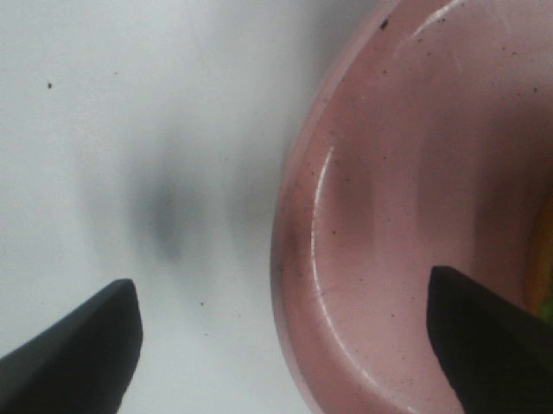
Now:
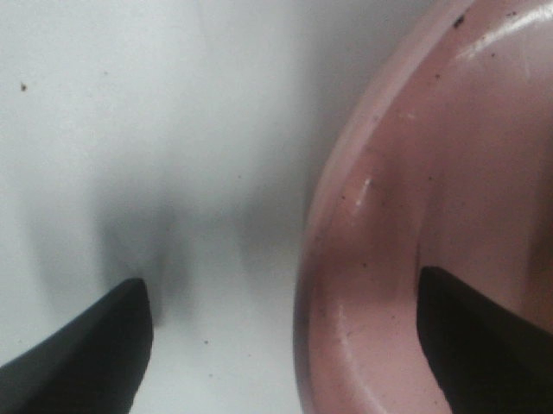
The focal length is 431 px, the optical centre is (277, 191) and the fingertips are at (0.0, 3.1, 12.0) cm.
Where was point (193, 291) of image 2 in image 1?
[190, 258]
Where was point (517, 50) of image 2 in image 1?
[448, 51]
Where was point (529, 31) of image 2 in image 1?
[456, 37]
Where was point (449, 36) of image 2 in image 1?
[379, 37]
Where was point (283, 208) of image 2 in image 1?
[263, 185]
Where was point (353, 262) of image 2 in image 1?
[323, 230]
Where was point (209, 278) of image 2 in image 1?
[203, 247]
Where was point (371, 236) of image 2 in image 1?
[336, 207]
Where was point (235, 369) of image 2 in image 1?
[227, 328]
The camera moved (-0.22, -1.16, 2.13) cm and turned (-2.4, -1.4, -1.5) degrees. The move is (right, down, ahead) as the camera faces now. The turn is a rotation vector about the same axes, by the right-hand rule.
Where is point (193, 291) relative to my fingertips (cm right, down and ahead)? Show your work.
In image 1: (190, 258)
Lens distortion: small
With the camera's turn undone = (190, 258) rotated by (2.4, 1.4, 1.5) degrees = (200, 237)
Shift in y = 237 - 291 = -54 px
Pixels from centre = 237 - 191 = 46 px
Depth = (focal length * move down - pixels from centre * move ahead) / shift = (431 * (-1.16) - 46 * 2.13) / (-54) = (-499.96 - 97.98) / (-54) = -597.94 / (-54) = 11.1 cm
Right of the camera = (x - centre x) * depth / focal length = (193 - 277) * 11.1 / 431 = -2.2 cm
Down from the camera = (y - centre y) * depth / focal length = (291 - 191) * 11.1 / 431 = 2.6 cm
From the fingertips = (right, down, depth) - fingertips = (-2.2, 2.6, 11.1) - (0.0, 3.1, 12.0) = (-2.2, -0.5, -0.9) cm
Between the fingers? maybe
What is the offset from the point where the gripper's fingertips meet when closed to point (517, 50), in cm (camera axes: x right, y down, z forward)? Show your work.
In image 1: (448, 51)
Lens distortion: small
With the camera's turn undone = (448, 51) rotated by (2.4, 1.4, 1.5) degrees = (467, 34)
Shift in x = 467 - 517 = -50 px
Pixels from centre = 467 - 277 = 190 px
Depth = (focal length * move right - pixels from centre * move ahead) / shift = (431 * (-0.22) - 190 * 2.13) / (-50) = (-94.82 - 404.7) / (-50) = -499.52 / (-50) = 10.0 cm
Right of the camera = (x - centre x) * depth / focal length = (517 - 277) * 10.0 / 431 = 5.6 cm
Down from the camera = (y - centre y) * depth / focal length = (50 - 191) * 10.0 / 431 = -3.3 cm
From the fingertips = (right, down, depth) - fingertips = (5.6, -3.3, 10.0) - (0.0, 3.1, 12.0) = (5.6, -6.4, -2.0) cm
Between the fingers? no
